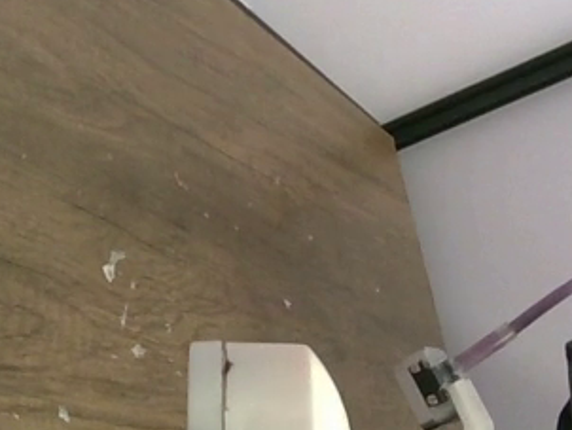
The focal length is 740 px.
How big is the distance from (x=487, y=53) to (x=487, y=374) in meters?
0.354

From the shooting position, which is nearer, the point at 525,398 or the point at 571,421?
the point at 571,421

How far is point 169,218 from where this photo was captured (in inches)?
17.46

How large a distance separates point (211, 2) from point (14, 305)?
14.20 inches

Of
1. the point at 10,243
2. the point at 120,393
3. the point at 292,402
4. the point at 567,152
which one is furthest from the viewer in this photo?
the point at 567,152

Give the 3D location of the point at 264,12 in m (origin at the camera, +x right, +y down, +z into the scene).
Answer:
(-0.021, -0.194, 0.717)

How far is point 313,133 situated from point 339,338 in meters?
0.204

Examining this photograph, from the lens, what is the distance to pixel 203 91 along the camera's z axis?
537mm

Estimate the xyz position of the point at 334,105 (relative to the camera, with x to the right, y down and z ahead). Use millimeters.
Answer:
(49, -112, 766)

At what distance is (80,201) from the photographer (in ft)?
1.251

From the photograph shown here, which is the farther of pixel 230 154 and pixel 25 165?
pixel 230 154

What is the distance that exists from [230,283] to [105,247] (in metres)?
0.111

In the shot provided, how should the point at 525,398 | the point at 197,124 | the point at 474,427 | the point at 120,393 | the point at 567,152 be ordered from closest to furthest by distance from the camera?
the point at 120,393
the point at 474,427
the point at 197,124
the point at 525,398
the point at 567,152

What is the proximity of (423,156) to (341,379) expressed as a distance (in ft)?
1.434

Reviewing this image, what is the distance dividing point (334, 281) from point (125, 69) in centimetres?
25.0

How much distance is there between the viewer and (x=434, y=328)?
78.0 cm

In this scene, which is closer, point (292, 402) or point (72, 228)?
point (292, 402)

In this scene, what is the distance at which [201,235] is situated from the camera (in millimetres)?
465

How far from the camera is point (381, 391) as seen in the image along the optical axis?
614mm

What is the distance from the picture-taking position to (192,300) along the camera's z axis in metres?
0.433

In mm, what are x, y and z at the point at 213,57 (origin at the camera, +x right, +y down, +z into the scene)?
(-56, -120, 573)

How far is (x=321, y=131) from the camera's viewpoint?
70.7cm

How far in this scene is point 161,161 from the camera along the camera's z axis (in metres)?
0.460
